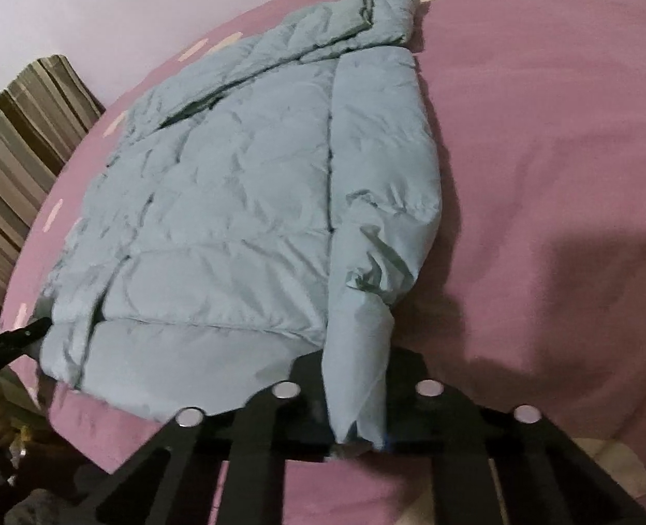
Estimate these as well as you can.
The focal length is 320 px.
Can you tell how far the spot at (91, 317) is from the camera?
179 mm

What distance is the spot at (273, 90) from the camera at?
243 mm

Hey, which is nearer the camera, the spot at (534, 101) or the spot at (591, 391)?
the spot at (591, 391)

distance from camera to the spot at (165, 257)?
178 mm

